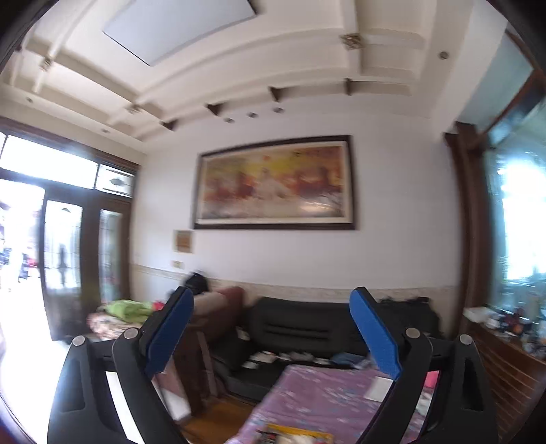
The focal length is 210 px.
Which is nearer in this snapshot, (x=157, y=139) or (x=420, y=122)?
(x=420, y=122)

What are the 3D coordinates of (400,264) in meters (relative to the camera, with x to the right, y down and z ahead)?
(1.252, 0.343, 1.748)

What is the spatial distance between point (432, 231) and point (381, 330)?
7.263 ft

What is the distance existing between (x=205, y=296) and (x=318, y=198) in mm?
1422

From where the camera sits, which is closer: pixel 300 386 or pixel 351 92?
pixel 300 386

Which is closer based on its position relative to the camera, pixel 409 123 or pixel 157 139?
pixel 409 123

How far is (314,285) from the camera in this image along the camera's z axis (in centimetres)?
201.5

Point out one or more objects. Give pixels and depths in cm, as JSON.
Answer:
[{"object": "table", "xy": [307, 393], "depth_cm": 71.0}]

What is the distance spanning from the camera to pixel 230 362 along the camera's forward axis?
4.515 ft

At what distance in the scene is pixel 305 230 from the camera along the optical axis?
208.7 centimetres

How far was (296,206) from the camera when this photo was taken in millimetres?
2138

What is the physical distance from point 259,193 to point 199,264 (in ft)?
3.74

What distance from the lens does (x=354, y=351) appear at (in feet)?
4.82

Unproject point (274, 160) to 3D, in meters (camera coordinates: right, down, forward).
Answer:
(0.024, -0.778, 2.265)

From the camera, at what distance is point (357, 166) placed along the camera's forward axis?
1.97 meters

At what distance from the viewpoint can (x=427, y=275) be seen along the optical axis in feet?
5.37

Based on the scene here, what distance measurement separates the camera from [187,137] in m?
2.75

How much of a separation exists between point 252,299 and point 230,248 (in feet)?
2.06
